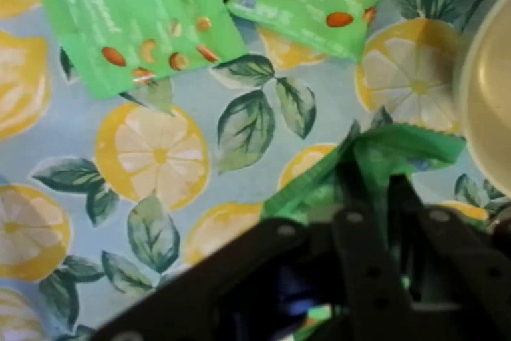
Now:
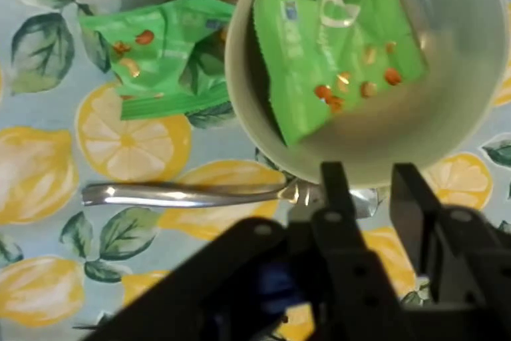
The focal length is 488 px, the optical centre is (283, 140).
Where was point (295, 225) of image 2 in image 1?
on the gripper
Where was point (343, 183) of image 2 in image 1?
on the gripper
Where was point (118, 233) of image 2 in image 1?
hidden
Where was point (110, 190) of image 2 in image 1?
hidden
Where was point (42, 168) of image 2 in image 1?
hidden
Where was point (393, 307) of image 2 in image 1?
on the gripper
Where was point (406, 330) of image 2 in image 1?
on the gripper
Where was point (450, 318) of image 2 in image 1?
on the gripper
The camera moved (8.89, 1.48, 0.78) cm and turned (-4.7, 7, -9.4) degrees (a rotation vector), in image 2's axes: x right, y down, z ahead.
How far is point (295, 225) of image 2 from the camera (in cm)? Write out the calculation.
Same point in image 1: it moves with the camera, so can't triangulate
Estimated depth ≈ 13.3 cm
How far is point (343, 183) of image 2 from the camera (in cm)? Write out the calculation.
Same point in image 1: it moves with the camera, so can't triangulate
Estimated depth ≈ 15.1 cm
